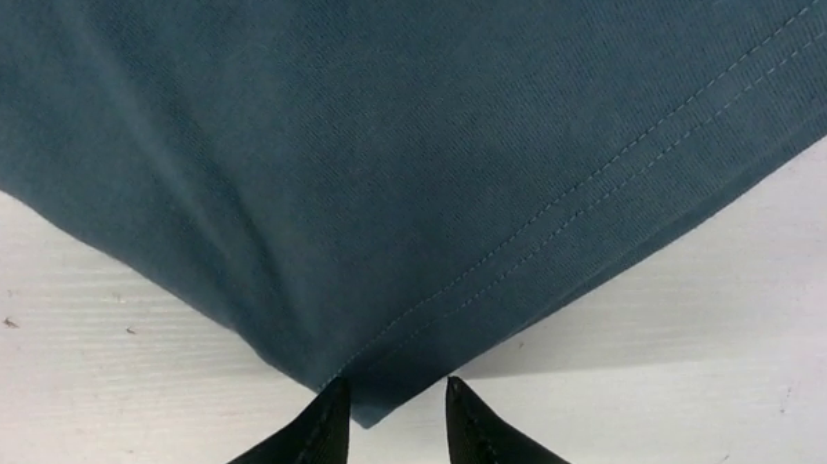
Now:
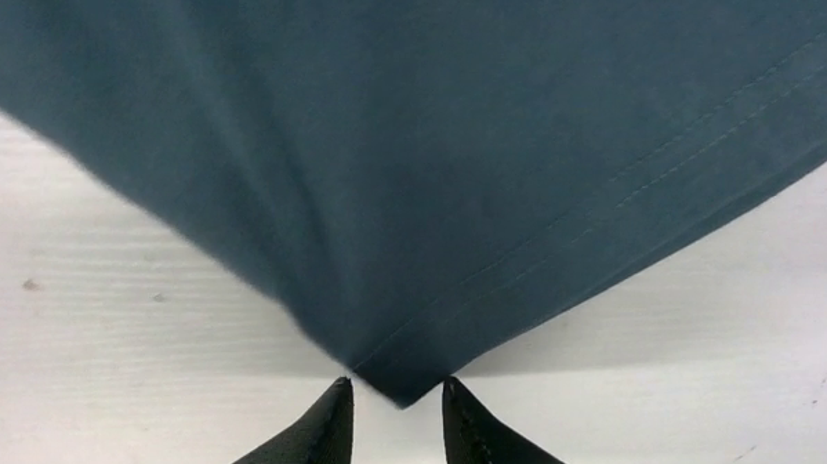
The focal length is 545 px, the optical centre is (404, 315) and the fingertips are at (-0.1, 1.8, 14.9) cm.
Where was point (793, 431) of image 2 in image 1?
[781, 429]
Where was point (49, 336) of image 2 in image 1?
[31, 368]
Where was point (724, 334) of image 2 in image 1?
[703, 336]
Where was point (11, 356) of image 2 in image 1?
out of view
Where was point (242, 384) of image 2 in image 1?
[218, 408]
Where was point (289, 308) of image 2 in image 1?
[248, 340]
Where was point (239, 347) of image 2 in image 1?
[211, 374]
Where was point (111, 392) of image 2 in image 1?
[94, 419]
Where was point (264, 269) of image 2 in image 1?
[220, 304]
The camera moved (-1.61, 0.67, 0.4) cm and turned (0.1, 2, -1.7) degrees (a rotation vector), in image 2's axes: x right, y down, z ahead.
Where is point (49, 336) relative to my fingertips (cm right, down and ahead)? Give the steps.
In image 1: (31, 368)
Lens distortion: small
With the camera's turn undone = (31, 368) rotated by (-0.1, -2, 1.7) degrees = (1, 359)
Parallax in x = 1 - 49 = -48 px
Pixels from centre = 1 - 404 = -403 px
Depth = (focal length * move right - pixels from centre * move ahead) / parallax = (545 * (-1.61) - (-403) * 0.4) / (-48) = (-877.45 - (-161.2)) / (-48) = -716.25 / (-48) = 14.9 cm
Right of the camera: about -9.9 cm
Down from the camera: about 0.6 cm
From the fingertips = (right, down, depth) - fingertips = (-9.9, 0.6, 14.9) - (-0.1, 1.8, 14.9) = (-9.8, -1.2, 0.0) cm
Between the fingers? no
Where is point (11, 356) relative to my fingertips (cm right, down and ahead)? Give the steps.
In image 1: out of view, so can't triangulate
Estimated depth: about 15.0 cm
Right of the camera: about -11.0 cm
Down from the camera: about 1.2 cm
From the fingertips = (right, down, depth) - fingertips = (-11.0, 1.2, 15.0) - (-0.1, 1.8, 14.9) = (-10.9, -0.6, 0.1) cm
Between the fingers? no
